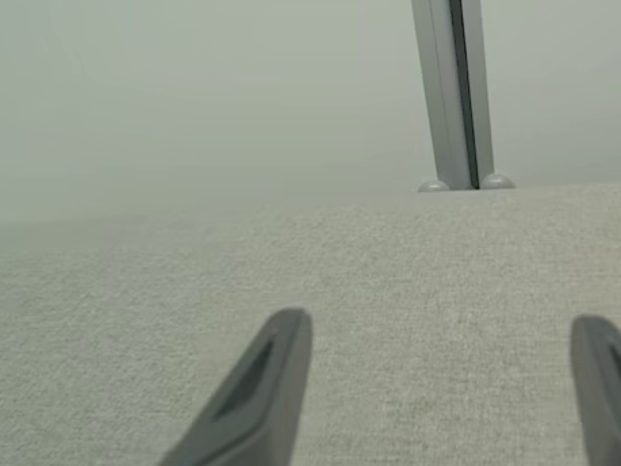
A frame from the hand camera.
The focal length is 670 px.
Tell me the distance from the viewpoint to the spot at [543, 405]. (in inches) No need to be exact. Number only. 9
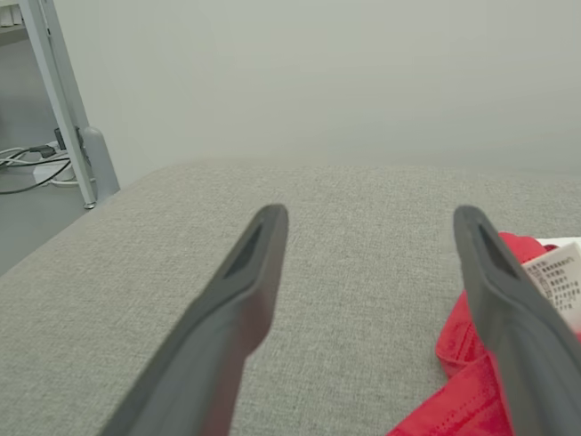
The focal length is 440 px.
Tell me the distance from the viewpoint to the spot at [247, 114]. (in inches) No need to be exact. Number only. 31
